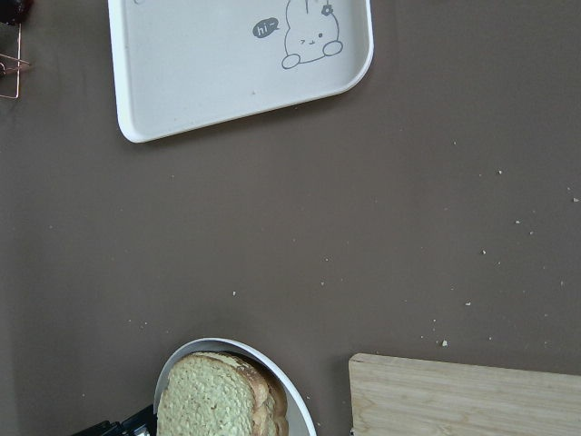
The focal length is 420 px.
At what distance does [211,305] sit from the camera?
44.2cm

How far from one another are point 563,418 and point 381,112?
24.9 centimetres

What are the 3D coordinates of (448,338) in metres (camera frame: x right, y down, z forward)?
(0.120, 0.093, 0.320)

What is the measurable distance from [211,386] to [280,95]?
0.897 ft

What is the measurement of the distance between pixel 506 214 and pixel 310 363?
0.21 meters

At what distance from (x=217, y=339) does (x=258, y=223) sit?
0.12 m

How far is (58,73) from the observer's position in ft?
1.84

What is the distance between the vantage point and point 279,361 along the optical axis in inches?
15.79

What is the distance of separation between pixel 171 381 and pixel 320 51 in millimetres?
337

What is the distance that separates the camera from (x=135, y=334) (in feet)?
1.66

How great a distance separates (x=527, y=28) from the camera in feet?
0.93

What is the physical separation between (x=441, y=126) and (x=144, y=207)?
335 millimetres

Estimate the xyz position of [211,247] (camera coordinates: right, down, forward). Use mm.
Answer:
(-84, 32, 438)

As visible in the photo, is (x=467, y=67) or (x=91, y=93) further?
(x=91, y=93)

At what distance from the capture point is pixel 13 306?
650 mm

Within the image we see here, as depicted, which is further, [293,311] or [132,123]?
[132,123]

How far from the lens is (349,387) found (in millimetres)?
365

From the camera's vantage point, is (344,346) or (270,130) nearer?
(344,346)

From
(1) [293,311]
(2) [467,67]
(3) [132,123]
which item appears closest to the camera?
(2) [467,67]

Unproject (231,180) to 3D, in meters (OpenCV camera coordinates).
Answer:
(-0.060, -0.036, 0.420)

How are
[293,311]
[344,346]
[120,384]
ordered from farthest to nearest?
[120,384], [293,311], [344,346]

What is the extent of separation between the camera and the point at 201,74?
43.1 cm

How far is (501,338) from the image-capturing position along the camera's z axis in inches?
11.87
